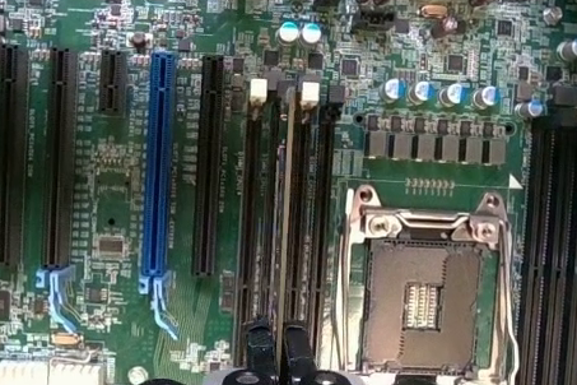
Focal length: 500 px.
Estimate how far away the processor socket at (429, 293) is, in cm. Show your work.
Physical size ≈ 7.5 cm
Opposite edges: (337, 288), (512, 298)
Size in pixels = √((512 - 337)² + (298 - 288)²) = 175 px
Distance from the camera = focal length × physical size / size in pixels = 500 × 7.5 / 175 = 21.4 cm
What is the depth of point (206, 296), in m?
0.214
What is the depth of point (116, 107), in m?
0.199
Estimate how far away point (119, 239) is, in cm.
21.1
